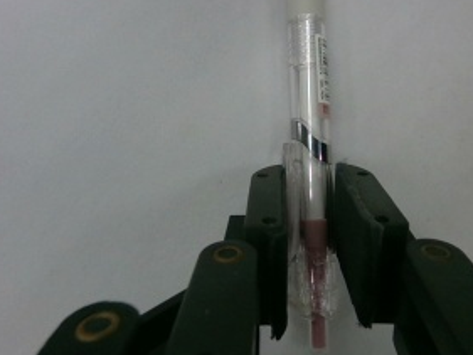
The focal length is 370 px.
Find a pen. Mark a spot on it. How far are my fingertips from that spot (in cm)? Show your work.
Where the fingertips would meet: pixel (310, 194), depth: about 11.4 cm
Pen: pixel (307, 165), depth: about 9.1 cm
Forward = object depth - fingertip depth = 9.1 - 11.4 = -2.3 cm
Right of the fingertips: about -0.3 cm
Down from the fingertips: about -0.9 cm
Total distance = sqrt(forward^2 + right^2 + down^2) = sqrt((-2.3)^2 + (-0.3)^2 + (-0.9)^2) = 2.5 cm
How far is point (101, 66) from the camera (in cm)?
11.6
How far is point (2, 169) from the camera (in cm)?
11.3
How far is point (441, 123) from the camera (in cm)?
11.5
